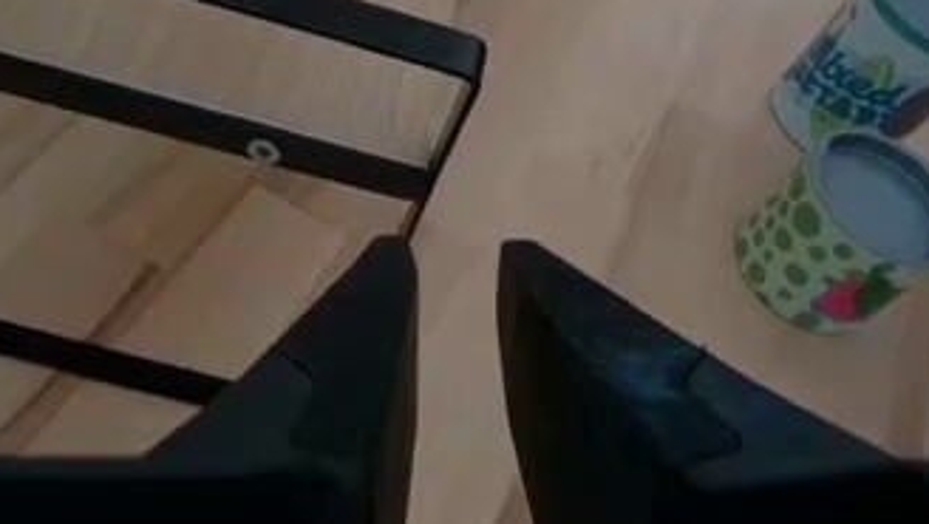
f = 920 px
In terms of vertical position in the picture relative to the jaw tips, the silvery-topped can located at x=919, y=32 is further up.
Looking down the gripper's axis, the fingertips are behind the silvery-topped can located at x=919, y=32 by 27.7 centimetres.
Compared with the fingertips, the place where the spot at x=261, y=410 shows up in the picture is lower.
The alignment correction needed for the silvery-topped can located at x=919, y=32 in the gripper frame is 21.2 centimetres to the right and 3.6 centimetres down.
